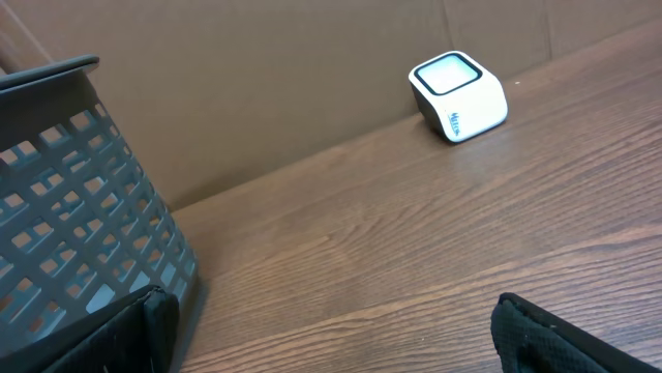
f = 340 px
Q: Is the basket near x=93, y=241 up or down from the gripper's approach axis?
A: down
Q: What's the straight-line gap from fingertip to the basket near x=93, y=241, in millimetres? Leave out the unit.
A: 253
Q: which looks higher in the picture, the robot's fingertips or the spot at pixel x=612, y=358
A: the robot's fingertips
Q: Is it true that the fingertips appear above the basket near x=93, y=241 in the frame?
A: no
